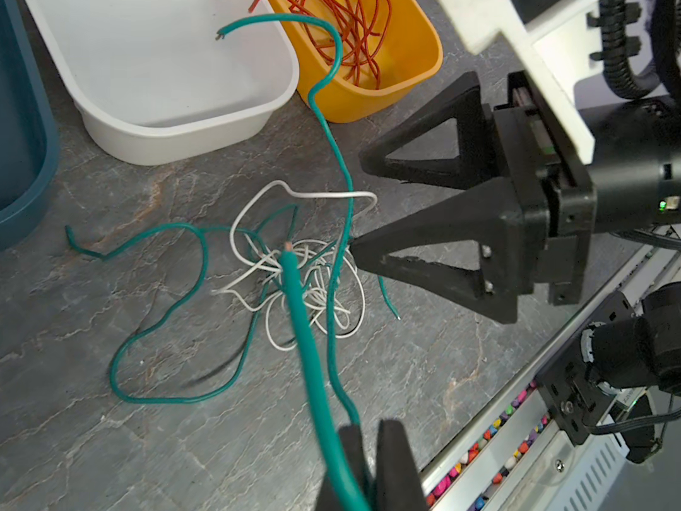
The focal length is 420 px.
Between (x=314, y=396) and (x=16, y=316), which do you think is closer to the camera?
(x=314, y=396)

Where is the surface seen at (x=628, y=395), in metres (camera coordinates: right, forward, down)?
(0.320, 0.475, 0.143)

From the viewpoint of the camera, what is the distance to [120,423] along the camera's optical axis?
0.276m

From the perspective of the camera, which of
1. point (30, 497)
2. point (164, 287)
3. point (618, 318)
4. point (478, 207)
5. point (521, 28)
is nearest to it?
point (521, 28)

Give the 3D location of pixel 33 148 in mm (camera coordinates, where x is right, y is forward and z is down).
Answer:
(-203, 287, -68)

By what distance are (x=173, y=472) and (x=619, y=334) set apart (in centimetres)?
41.3

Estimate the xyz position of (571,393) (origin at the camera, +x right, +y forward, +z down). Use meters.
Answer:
(0.232, 0.432, 0.127)

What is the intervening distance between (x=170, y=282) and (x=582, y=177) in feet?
0.869

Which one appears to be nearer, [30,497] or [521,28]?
[521,28]

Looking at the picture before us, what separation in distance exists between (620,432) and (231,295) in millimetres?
422

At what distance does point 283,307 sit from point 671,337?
0.332 metres

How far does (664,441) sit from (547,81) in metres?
0.507

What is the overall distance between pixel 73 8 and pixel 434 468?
0.450 m

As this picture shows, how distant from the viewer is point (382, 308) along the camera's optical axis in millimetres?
376

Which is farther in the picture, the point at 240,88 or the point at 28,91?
the point at 240,88

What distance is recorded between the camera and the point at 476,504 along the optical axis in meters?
0.367

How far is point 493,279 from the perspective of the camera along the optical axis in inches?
7.21

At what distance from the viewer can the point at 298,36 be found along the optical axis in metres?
0.346

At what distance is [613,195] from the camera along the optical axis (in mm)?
172

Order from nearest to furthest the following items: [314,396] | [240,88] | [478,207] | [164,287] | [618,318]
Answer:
[314,396] → [478,207] → [164,287] → [240,88] → [618,318]

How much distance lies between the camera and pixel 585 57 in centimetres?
14.4

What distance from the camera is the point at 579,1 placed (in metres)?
0.128

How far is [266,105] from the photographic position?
0.308m
